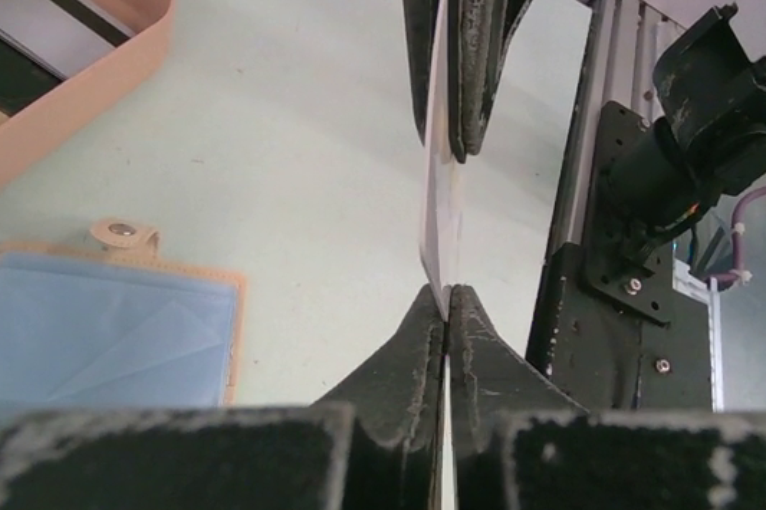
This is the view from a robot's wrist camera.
From the camera's view, the hand is located, with respect to the tan leather-like card holder near (88, 352), on the right.
The way the peach-pink oval tray near (155, 20) must go, vertically in the frame, to land at the tan leather-like card holder near (88, 352) is down.
Best lateral move for the gripper to clear the peach-pink oval tray near (155, 20): right.
